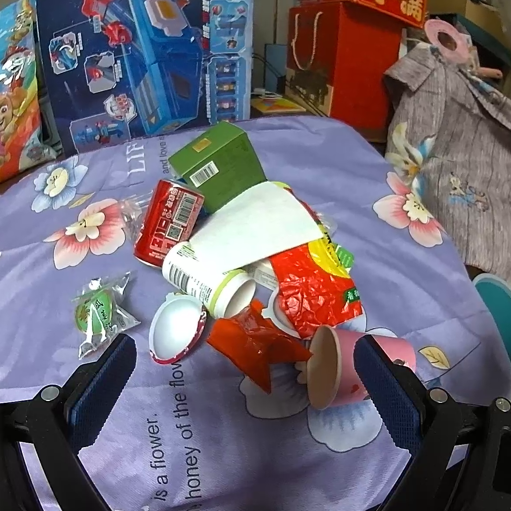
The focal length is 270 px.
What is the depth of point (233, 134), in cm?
30.3
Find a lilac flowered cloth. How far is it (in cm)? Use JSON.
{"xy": [198, 459], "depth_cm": 17.9}
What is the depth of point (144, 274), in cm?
31.0
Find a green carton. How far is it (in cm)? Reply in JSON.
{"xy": [220, 165], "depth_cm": 31.3}
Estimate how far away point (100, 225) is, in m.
0.35
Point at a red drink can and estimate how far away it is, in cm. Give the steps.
Position in the image: (176, 204)
Edges: (153, 265), (183, 184)
Span in pixels = √((183 - 153)² + (265 - 184)²) = 86 px
True span ≈ 9.1 cm
Depth = focal length · true span / span in pixels = 270 · 9.1 / 86 = 28.6 cm
